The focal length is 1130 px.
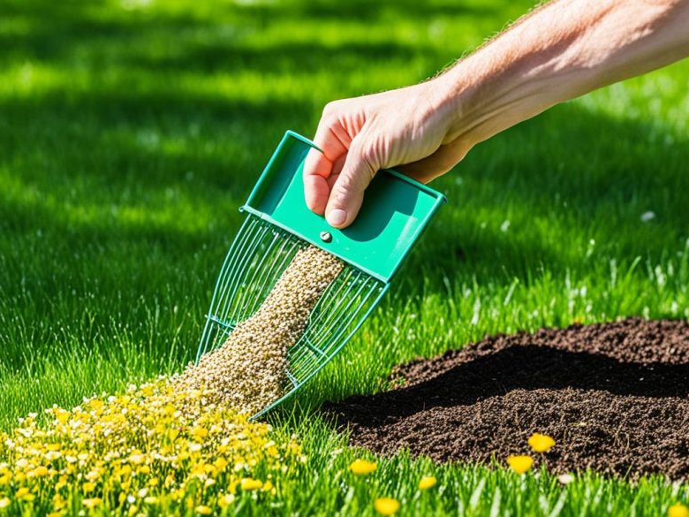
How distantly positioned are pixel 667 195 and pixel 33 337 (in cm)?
280

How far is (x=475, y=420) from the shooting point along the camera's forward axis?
9.69 ft

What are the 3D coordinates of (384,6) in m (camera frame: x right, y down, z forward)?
(0.32, -1.99, 8.91)

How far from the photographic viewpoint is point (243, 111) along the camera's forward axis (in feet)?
20.3

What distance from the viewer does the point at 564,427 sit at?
2890 millimetres

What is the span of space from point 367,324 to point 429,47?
163 inches

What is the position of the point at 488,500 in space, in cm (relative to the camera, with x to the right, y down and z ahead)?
(32, 53, 248)

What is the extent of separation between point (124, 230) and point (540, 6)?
211 centimetres

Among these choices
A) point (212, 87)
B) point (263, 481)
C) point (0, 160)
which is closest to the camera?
point (263, 481)

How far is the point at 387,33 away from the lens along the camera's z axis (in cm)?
794

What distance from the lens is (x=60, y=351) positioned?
3403 mm

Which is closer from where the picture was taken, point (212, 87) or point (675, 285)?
point (675, 285)

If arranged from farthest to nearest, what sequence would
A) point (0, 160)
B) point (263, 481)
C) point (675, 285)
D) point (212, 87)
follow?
1. point (212, 87)
2. point (0, 160)
3. point (675, 285)
4. point (263, 481)

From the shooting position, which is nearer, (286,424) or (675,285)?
(286,424)

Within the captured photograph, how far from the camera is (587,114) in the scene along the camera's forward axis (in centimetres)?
616

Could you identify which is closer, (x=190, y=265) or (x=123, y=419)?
(x=123, y=419)

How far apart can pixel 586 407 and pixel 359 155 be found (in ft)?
2.94

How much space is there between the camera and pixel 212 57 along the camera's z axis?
724 cm

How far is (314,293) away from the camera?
3.08 meters

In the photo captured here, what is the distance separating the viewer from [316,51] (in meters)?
7.42

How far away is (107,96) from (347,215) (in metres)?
3.66

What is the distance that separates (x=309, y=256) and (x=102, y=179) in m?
2.22

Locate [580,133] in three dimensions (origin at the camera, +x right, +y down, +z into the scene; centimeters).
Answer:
(121, -64, 582)
